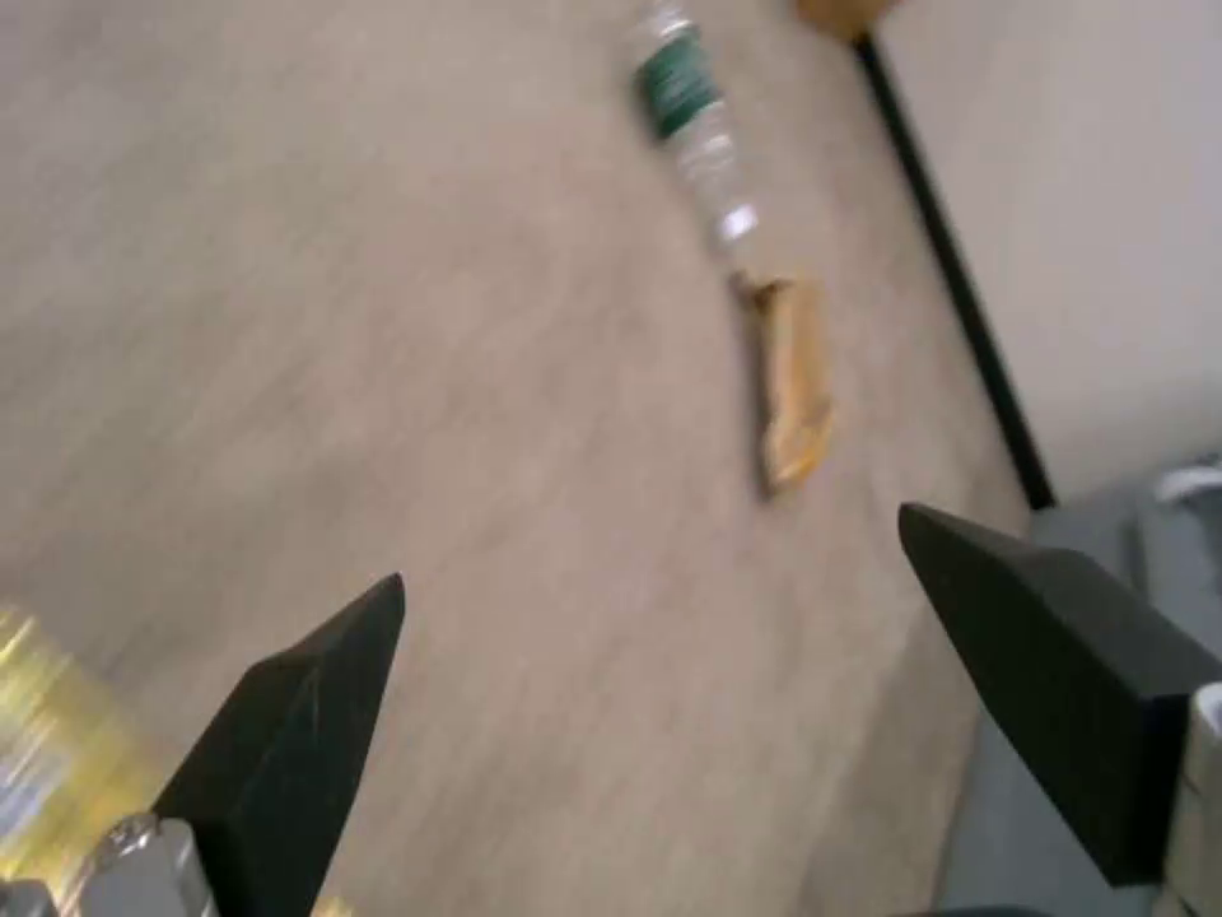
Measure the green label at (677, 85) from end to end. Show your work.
Real size: about 6.2 cm
Opposite edges: (642, 100), (709, 72)
Size in pixels = sqrt((709 - 642)^2 + (100 - 72)^2) = 73 px
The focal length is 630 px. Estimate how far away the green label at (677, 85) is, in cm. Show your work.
Depth = focal length * real size / size in pixels = 630 * 6.2 / 73 = 53.5 cm
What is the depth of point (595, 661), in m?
0.350
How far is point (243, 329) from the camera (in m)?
0.264
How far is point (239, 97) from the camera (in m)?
0.293
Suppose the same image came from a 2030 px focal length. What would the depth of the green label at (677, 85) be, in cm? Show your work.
Depth = focal length * real size / size in pixels = 2030 * 6.2 / 73 = 172.4 cm
